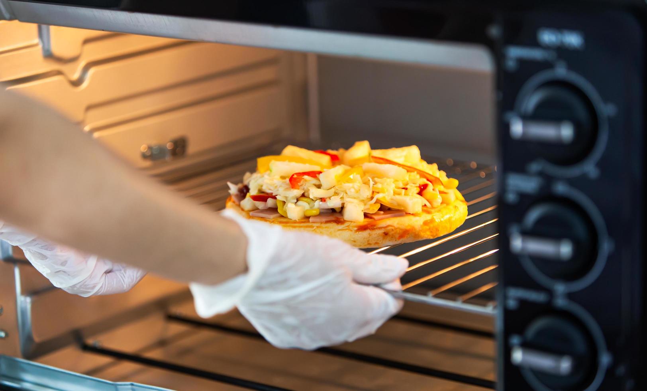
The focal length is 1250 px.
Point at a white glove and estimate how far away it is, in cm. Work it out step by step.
Pixel: (304, 288)
Edges: (191, 284), (401, 303)
Size in pixels = sqrt((401 - 191)^2 + (303 - 284)^2) = 211 px
Actual size ≈ 14.9 cm
Depth = focal length * actual size / size in pixels = 1250 * 14.9 / 211 = 88.3 cm
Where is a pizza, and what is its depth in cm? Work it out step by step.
Pixel: (352, 195)
Edges: (228, 183), (465, 203)
Size in pixels = sqrt((465 - 228)^2 + (203 - 183)^2) = 238 px
Actual size ≈ 21.3 cm
Depth = focal length * actual size / size in pixels = 1250 * 21.3 / 238 = 111.9 cm
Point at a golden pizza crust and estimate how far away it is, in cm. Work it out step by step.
Pixel: (380, 228)
Edges: (228, 207), (463, 220)
Size in pixels = sqrt((463 - 228)^2 + (220 - 207)^2) = 235 px
Actual size ≈ 20.6 cm
Depth = focal length * actual size / size in pixels = 1250 * 20.6 / 235 = 109.6 cm
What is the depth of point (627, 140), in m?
0.761
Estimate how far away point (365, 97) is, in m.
1.366
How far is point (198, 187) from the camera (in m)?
1.251
